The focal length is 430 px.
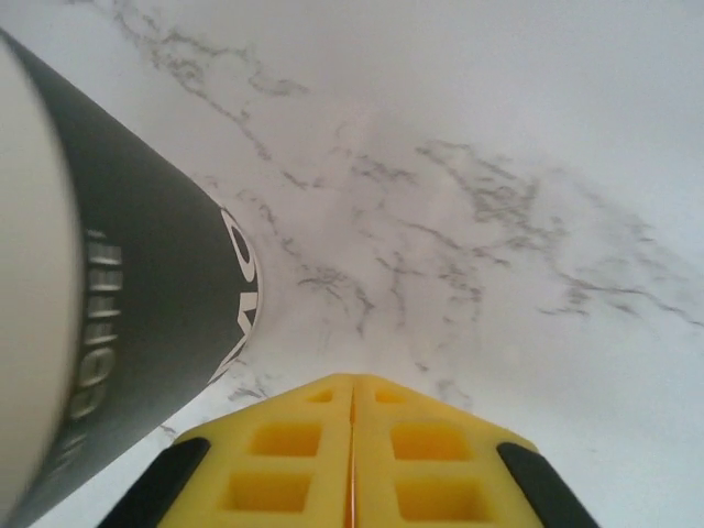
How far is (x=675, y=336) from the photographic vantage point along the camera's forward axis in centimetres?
12.3

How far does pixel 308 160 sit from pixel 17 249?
0.333 feet

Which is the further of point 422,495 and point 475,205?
point 475,205

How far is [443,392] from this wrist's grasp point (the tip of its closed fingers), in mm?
43

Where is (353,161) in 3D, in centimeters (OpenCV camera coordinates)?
(0.1, -3.2, 13.5)

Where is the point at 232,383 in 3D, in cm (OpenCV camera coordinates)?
(-3.7, 3.8, 13.4)

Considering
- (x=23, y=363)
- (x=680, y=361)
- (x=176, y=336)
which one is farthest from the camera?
(x=680, y=361)

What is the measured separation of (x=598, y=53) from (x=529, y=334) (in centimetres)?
8.9

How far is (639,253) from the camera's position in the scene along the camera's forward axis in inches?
4.96

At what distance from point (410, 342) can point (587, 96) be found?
0.304 feet

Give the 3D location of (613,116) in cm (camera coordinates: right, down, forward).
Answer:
(8.0, -4.4, 12.9)

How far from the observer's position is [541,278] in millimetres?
128

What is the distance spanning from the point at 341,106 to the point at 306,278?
0.184 ft

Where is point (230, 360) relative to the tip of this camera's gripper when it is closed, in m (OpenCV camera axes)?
(-0.035, -0.002, 0.026)

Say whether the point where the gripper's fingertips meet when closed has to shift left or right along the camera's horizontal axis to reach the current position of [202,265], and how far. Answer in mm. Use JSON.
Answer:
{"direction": "left", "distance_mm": 28}

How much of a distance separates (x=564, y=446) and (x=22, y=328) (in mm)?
133

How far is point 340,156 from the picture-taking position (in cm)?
13.6

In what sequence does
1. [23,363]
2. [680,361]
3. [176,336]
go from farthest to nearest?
1. [680,361]
2. [176,336]
3. [23,363]

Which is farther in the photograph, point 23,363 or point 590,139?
point 590,139

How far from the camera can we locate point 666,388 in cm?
12.2

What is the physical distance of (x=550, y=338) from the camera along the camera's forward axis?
12.6 cm

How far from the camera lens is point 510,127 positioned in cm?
13.2

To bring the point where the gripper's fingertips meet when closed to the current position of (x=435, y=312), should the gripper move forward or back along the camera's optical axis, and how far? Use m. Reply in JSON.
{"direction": "forward", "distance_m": 0.035}

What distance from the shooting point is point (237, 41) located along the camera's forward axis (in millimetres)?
142

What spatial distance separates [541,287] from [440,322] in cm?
3.2

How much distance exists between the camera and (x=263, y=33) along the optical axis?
0.464ft

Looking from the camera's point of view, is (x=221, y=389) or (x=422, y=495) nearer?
(x=422, y=495)
